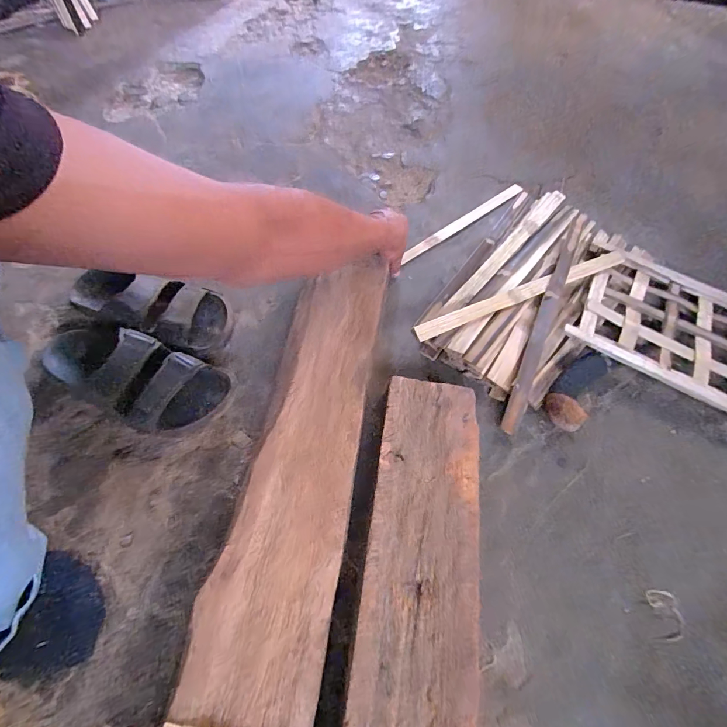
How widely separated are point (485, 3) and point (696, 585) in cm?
145.1

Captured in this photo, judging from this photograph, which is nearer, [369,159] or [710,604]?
[710,604]

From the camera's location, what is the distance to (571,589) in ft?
1.37

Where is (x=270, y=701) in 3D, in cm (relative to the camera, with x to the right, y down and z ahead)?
(-7.7, 27.9, 32.2)

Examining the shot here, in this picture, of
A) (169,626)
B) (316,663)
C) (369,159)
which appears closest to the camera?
(316,663)

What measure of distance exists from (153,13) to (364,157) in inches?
33.10

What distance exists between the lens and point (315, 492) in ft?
1.32

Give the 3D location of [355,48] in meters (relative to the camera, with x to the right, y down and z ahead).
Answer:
(-0.021, -0.833, 1.031)

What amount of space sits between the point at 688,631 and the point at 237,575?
455 millimetres

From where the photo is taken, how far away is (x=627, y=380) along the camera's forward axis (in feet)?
1.76

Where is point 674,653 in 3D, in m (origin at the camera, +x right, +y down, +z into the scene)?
(0.309, 0.288, 0.388)

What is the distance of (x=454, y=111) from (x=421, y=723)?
1038 mm

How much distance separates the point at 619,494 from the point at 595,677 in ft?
0.63

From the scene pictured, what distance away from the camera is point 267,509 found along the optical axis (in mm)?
394

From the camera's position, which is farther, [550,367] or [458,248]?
[458,248]

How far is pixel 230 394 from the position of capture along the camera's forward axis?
492mm

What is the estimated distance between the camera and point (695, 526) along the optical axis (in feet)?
1.47

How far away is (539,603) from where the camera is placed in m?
0.41

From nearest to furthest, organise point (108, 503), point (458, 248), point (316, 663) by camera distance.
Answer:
1. point (316, 663)
2. point (108, 503)
3. point (458, 248)

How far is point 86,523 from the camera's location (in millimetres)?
430

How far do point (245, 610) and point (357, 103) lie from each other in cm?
96.7

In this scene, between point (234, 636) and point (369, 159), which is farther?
point (369, 159)

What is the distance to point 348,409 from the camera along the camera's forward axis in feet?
1.48
